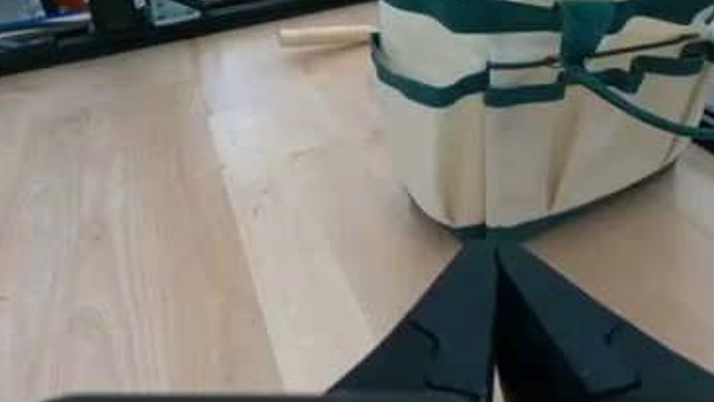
[request] Camera-to-point at (57, 26) range?
(A) 73.1 cm
(B) 120.2 cm
[reply] A
[request] Camera-to-point at (211, 350) range?
(A) 7.9 cm
(B) 31.6 cm
(C) 3.9 cm
(D) 15.8 cm
[reply] B
[request] Camera-to-point at (594, 246) range?
(A) 33.7 cm
(B) 48.6 cm
[reply] A
